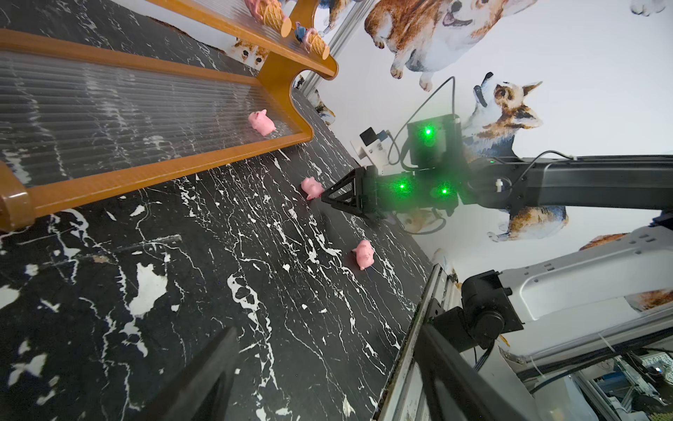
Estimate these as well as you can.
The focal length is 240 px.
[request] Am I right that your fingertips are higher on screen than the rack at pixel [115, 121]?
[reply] No.
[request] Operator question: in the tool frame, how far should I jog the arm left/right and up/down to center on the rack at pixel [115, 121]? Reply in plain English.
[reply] In the end effector's frame, pointing the fingers straight at the rack at pixel [115, 121] calls for a shift of 23.7 centimetres to the left and 4.8 centimetres up.
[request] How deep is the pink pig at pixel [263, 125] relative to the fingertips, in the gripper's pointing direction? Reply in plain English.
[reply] It's 37.0 centimetres.
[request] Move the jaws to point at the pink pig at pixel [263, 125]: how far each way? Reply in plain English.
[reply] Jog 11.7 centimetres to the left and 1.9 centimetres up.
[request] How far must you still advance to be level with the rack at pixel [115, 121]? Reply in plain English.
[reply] 21.0 centimetres or so.
